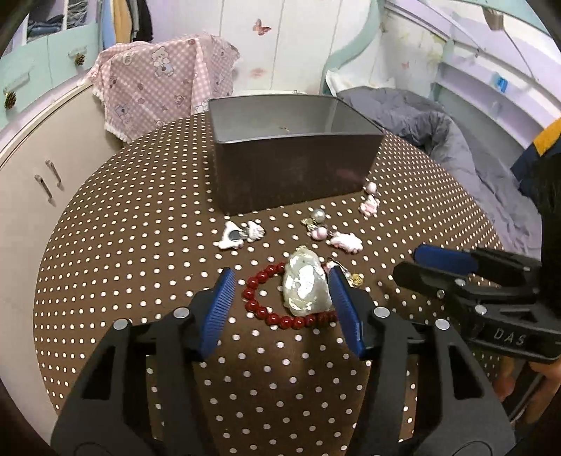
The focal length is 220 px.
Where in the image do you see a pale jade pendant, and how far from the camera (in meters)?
(306, 285), 0.124 meters

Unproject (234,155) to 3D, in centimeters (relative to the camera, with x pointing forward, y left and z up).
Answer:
(12.9, 2.9, 3.8)

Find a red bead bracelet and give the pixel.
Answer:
(275, 318)

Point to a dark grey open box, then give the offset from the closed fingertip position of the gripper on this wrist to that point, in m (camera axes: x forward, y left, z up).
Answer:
(291, 140), offset (0.004, -0.007, 0.084)

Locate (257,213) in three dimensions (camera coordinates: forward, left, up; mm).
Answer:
(174, 20, 3)

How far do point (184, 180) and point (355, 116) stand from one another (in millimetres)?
178

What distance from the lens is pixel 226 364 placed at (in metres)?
0.10

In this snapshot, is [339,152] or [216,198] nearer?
[339,152]

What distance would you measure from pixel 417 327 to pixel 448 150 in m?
0.91

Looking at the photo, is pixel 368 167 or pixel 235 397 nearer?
pixel 235 397

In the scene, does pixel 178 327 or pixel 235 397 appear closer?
pixel 178 327

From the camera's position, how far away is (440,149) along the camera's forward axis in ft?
2.39

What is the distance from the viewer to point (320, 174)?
6.62 inches

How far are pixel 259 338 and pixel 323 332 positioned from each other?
38 millimetres

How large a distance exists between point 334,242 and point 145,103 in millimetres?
908

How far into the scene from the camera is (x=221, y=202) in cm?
16.4

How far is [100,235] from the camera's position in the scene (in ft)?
0.45

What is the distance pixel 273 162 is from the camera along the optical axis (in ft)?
0.47

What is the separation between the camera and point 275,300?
127mm

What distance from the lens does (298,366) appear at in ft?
0.33
